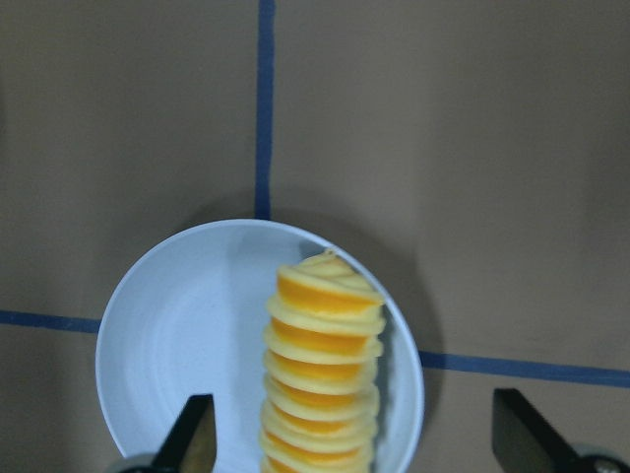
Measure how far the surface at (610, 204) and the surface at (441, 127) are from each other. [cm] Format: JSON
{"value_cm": 10.0}
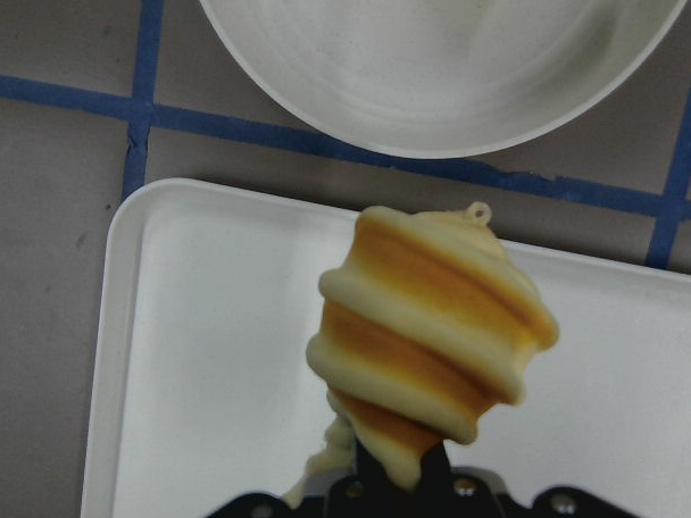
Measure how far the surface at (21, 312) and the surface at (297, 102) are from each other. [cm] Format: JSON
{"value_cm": 17.8}
